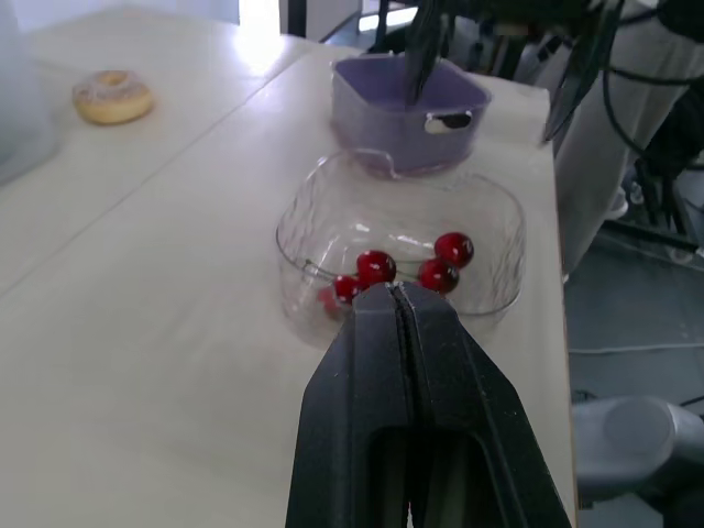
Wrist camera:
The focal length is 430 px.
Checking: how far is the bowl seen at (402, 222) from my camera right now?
395 mm
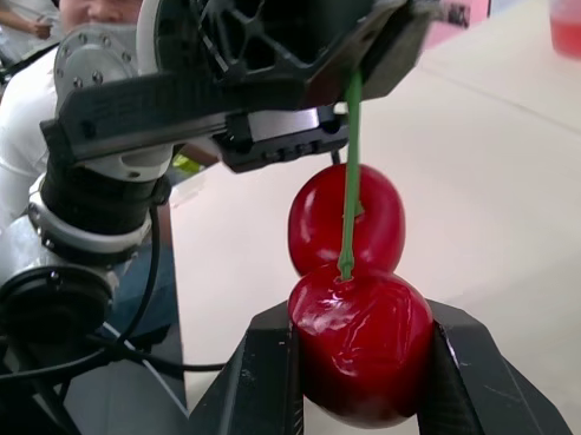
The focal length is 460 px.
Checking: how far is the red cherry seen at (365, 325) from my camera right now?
75 mm
